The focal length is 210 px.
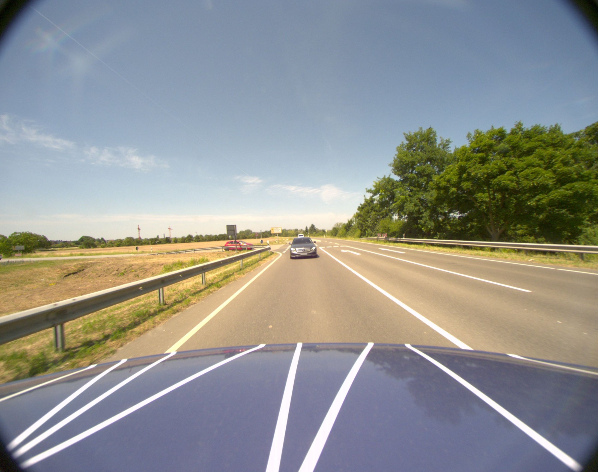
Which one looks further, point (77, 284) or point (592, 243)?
point (77, 284)

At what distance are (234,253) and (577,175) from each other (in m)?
26.9

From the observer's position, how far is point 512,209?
12.7 metres

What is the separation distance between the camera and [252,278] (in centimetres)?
892

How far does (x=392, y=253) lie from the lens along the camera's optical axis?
618 inches

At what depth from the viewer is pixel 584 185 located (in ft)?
32.5

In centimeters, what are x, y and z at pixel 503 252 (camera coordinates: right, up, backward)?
(1235, -83, -1277)

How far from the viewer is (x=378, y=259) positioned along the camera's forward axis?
12671 millimetres

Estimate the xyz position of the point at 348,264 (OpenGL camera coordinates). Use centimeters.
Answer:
(265, -141, -1153)

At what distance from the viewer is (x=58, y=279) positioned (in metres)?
21.6

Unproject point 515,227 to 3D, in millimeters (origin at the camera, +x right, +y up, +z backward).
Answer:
(13056, 636, -12717)

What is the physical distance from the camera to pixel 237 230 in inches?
1024

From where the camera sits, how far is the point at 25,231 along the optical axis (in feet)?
178

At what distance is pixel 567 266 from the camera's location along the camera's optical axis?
8230mm

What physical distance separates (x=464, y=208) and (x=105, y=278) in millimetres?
33499

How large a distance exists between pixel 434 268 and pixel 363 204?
34604 millimetres

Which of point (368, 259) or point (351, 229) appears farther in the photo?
point (351, 229)

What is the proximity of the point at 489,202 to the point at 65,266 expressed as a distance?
42212 millimetres

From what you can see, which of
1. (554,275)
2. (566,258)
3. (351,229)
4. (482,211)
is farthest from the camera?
(351,229)

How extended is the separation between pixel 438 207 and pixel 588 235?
10523 millimetres

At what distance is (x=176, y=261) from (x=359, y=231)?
3871 centimetres

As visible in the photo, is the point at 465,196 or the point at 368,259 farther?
the point at 465,196

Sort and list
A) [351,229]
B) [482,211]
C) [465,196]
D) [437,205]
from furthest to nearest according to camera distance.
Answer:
[351,229], [437,205], [465,196], [482,211]
